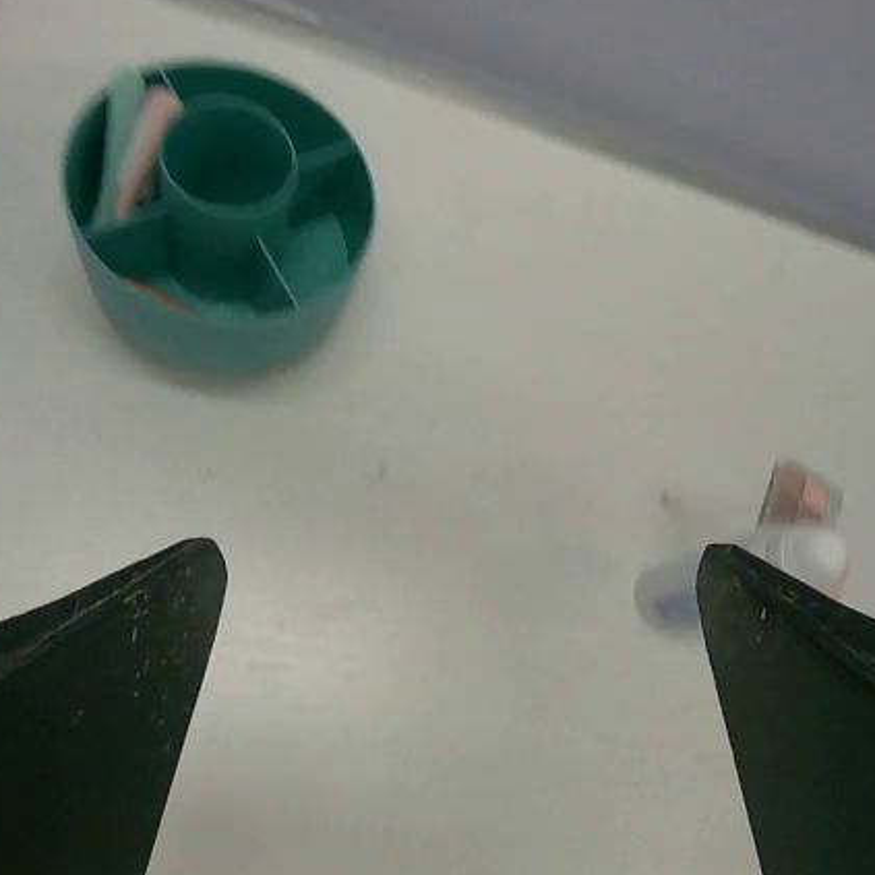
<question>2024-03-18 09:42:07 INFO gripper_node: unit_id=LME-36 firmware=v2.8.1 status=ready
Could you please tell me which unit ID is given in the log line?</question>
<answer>LME-36</answer>
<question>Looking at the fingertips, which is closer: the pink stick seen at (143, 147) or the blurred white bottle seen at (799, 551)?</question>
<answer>The blurred white bottle</answer>
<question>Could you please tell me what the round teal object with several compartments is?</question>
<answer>It is a round plastic organizer with dividers and a tube in the middle.</answer>
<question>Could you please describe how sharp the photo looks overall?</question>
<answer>The photo is rather soft, with noticeable blur on the objects on the table.</answer>
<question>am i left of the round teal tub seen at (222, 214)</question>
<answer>No</answer>
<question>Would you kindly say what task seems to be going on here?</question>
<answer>Possibly tidying small items on a table</answer>
